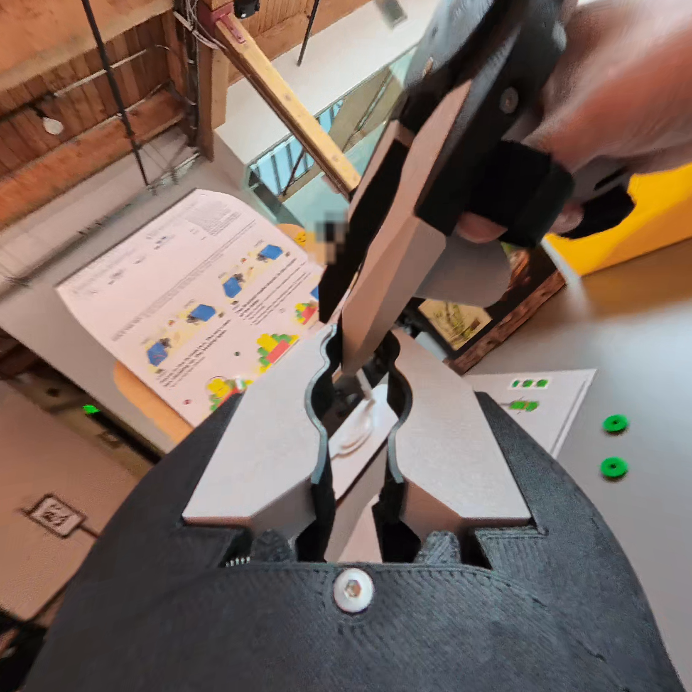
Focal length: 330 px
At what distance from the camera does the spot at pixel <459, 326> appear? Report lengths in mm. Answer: ~454 mm
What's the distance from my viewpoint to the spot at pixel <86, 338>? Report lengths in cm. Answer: ~395.4 cm
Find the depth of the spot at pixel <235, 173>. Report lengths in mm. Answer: ~4441 mm
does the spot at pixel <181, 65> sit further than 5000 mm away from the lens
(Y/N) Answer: N
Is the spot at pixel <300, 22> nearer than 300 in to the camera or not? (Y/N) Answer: Y
